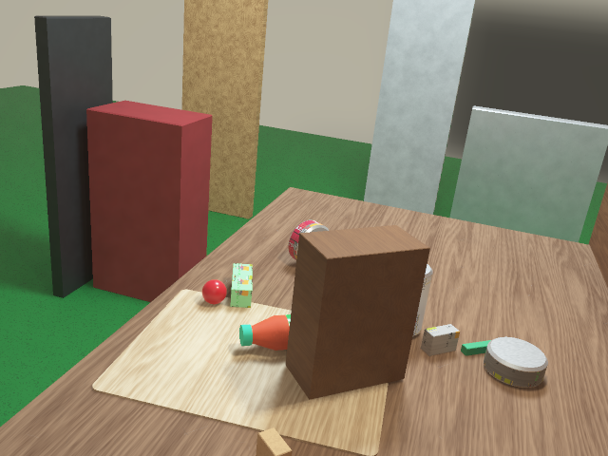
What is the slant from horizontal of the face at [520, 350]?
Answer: about 0°
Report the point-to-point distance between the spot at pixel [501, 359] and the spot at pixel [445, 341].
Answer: about 8.6 cm
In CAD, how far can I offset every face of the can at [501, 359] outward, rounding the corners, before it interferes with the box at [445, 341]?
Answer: about 4.3 cm
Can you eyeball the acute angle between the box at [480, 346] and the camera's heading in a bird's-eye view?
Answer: about 67°
